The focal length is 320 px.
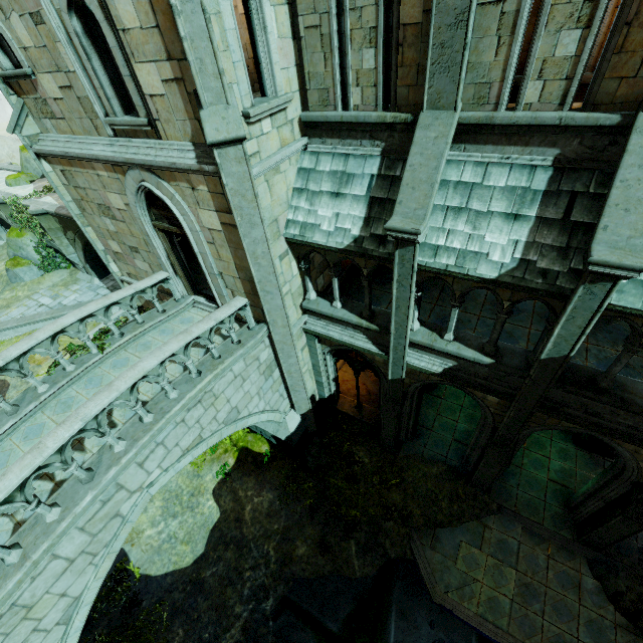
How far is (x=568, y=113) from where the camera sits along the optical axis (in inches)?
203

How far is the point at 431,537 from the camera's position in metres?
10.5

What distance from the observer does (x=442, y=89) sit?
223 inches

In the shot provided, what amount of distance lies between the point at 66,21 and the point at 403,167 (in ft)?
23.0

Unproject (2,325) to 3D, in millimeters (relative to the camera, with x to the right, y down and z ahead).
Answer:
(-18867, 208, 19016)

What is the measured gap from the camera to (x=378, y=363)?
10.1 metres

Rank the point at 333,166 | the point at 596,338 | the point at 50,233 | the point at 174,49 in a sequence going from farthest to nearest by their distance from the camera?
the point at 50,233, the point at 596,338, the point at 333,166, the point at 174,49

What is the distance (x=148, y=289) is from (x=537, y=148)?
32.1 feet

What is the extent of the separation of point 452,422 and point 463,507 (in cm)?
314

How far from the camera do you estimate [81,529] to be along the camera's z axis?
5.91 meters

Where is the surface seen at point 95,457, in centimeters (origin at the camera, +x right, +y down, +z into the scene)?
(-436, 263, 621)

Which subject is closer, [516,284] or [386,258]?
[516,284]

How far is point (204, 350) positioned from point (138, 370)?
8.58 feet

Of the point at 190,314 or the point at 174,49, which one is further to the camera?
the point at 190,314

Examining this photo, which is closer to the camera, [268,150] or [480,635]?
[268,150]

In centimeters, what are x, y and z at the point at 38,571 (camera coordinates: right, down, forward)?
(-476, 420, 541)

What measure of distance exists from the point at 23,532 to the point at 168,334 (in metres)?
5.14

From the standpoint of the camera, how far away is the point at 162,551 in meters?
11.0

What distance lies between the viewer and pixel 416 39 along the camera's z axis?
560cm

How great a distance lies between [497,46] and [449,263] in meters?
3.50

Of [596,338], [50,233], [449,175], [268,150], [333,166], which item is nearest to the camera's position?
[449,175]

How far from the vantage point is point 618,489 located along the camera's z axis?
842 centimetres

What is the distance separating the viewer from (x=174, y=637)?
9.18 meters
